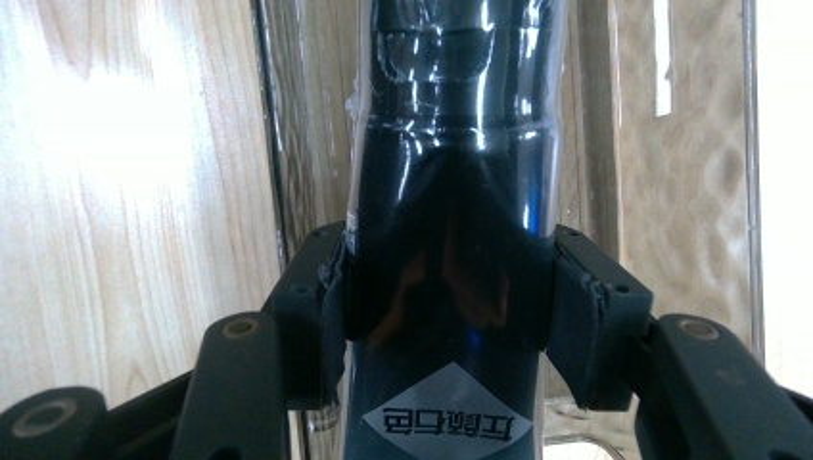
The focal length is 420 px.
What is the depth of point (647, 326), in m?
0.072
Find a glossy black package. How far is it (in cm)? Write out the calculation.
Location: (449, 271)
Edge pixels: (347, 224), (550, 234)
Apparent size = √((550 - 347)² + (234 - 224)²) = 203 px
True size ≈ 4.1 cm
Distance from the camera = focal length · true size / apparent size = 420 · 4.1 / 203 = 8.5 cm
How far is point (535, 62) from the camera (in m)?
0.076
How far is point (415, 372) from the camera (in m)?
0.082
